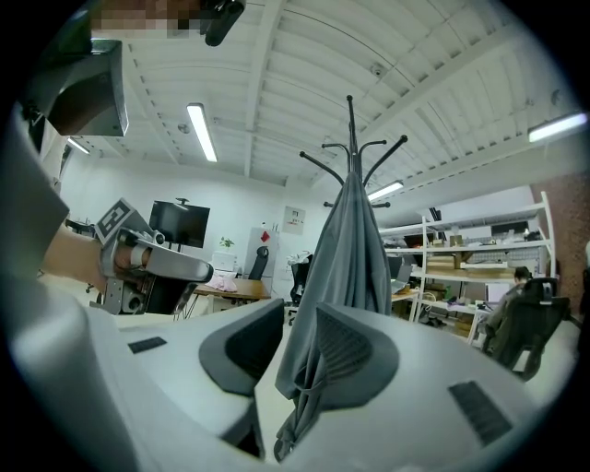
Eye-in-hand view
<question>If I drew a straight line from the surface at (272, 164) to the surface at (390, 159), how long would it be?</question>
<answer>2.24 m</answer>
<question>Of the surface at (272, 164) and the surface at (292, 315), which lies nearer to the camera?</question>
<answer>the surface at (292, 315)</answer>
<question>Given 1 m, is the surface at (295, 198) nearer the camera than that?</question>
<answer>no</answer>
<question>Which is farther from the spot the photo was taken from, the surface at (298, 187) or the surface at (227, 235)?</question>
<answer>the surface at (298, 187)</answer>
<question>Compute the depth of the surface at (390, 159) in camera coordinates.</question>
<answer>1.93 m</answer>
